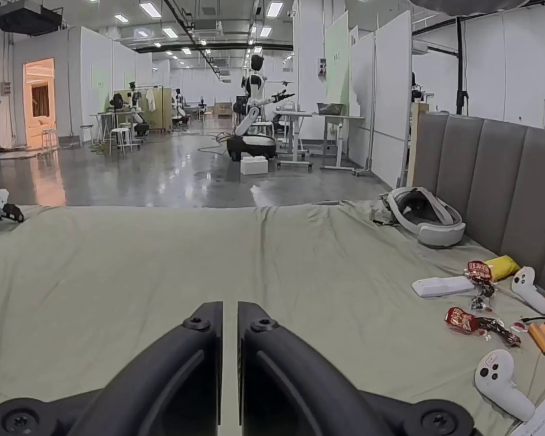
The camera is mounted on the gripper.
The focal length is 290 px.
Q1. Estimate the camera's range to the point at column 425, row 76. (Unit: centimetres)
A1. Around 708 cm

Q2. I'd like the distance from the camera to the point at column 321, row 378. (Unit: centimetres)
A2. Around 7 cm

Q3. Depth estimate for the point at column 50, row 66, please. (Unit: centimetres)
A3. Around 494 cm

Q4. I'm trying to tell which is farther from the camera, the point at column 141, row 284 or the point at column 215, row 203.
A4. The point at column 215, row 203

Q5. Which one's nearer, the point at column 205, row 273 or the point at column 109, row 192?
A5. The point at column 205, row 273

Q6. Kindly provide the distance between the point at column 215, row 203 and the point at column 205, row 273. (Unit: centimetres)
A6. Around 199 cm

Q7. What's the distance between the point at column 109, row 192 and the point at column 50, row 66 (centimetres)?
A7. Around 538 cm

